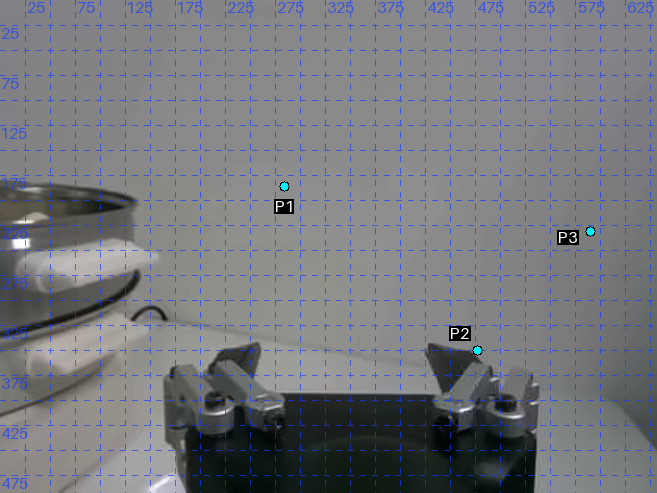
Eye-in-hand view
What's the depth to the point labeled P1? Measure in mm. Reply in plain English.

From the lens, the point labeled P1 is about 611 mm away.

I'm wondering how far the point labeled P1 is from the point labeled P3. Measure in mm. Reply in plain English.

The point labeled P1 lies at a distance from the point labeled P3 of about 395 mm.

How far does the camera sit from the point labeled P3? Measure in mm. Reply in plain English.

In camera coordinates, the point labeled P3 has a depth of 536 mm.

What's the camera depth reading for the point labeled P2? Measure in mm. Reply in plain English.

From where the picture was taken, the point labeled P2 is about 595 mm away.

